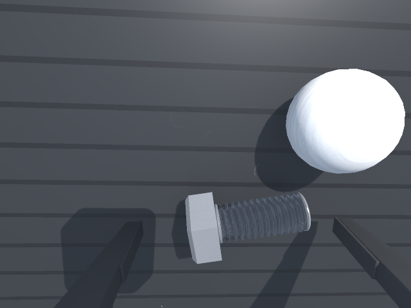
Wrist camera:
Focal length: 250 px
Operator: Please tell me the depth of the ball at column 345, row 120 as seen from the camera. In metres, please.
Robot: 0.084 m.
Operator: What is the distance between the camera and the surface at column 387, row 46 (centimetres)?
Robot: 11.5 cm.
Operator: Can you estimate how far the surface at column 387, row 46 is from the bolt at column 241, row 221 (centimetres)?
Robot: 10.7 cm.
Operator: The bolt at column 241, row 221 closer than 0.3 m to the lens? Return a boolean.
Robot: True
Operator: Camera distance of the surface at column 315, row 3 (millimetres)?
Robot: 107 mm.
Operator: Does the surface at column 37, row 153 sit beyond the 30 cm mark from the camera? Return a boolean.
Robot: False
